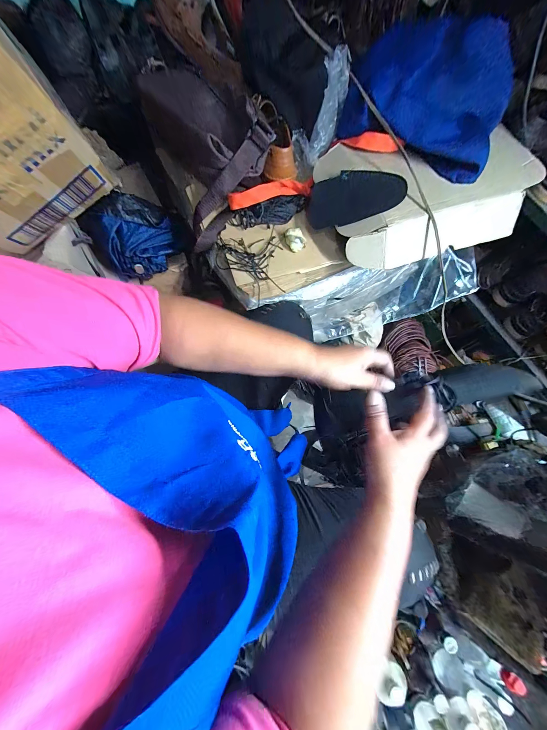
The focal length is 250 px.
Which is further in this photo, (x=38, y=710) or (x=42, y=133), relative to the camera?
(x=42, y=133)

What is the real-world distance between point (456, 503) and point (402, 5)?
1.022m

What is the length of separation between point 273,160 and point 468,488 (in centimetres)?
71.0

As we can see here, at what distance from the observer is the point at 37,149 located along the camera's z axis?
0.298 m

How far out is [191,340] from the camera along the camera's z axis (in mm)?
296

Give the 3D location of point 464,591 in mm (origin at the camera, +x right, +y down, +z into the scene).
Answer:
(350, 416, 453)

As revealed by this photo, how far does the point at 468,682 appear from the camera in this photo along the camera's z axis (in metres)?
0.525

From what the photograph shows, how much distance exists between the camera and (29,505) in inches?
5.26

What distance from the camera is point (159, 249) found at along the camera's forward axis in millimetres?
501

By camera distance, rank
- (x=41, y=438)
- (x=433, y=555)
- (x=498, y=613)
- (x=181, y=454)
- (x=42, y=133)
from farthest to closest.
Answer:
(x=498, y=613) > (x=433, y=555) > (x=42, y=133) > (x=181, y=454) > (x=41, y=438)

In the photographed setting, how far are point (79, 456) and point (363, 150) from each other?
59.1 cm

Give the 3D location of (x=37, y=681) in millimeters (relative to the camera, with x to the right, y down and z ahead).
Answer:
(-101, 135, 106)

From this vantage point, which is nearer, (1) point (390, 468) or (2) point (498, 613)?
(1) point (390, 468)

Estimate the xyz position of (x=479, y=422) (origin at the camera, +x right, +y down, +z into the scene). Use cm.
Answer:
(66.9, 18.8, 80.3)

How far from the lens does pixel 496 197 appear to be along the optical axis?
0.415 meters

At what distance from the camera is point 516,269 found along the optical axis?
24.22 inches

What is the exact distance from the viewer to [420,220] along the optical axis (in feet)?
1.331

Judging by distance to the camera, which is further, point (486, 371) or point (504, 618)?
point (504, 618)

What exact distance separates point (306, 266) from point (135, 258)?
0.330 metres

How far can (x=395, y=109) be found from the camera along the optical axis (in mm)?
418

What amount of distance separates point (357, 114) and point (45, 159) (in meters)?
0.476

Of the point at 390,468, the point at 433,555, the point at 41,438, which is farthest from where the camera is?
the point at 433,555

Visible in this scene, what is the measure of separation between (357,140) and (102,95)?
0.621m
